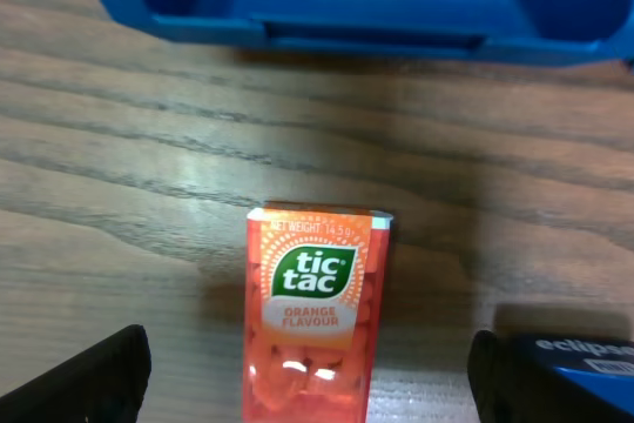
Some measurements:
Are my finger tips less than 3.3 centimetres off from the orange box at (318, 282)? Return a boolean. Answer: True
